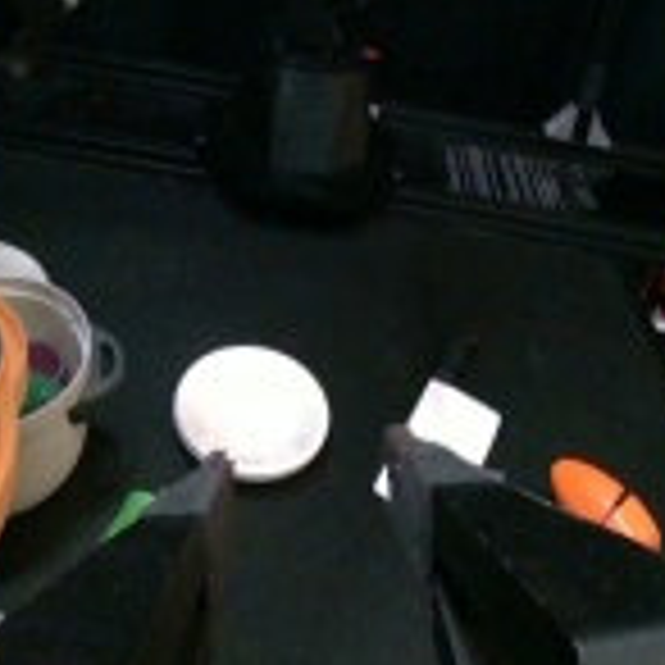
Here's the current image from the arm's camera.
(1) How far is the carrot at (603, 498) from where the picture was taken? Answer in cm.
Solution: I'd say 42.3 centimetres.
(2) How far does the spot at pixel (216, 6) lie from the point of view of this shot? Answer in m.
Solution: Roughly 0.836 metres.
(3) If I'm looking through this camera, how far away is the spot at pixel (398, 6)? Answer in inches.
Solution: Close to 32.9 inches.
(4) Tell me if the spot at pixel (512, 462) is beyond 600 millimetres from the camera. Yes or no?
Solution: No.
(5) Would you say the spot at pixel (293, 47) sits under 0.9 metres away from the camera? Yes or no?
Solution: Yes.
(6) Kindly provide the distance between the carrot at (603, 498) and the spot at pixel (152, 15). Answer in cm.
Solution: About 65.6 centimetres apart.
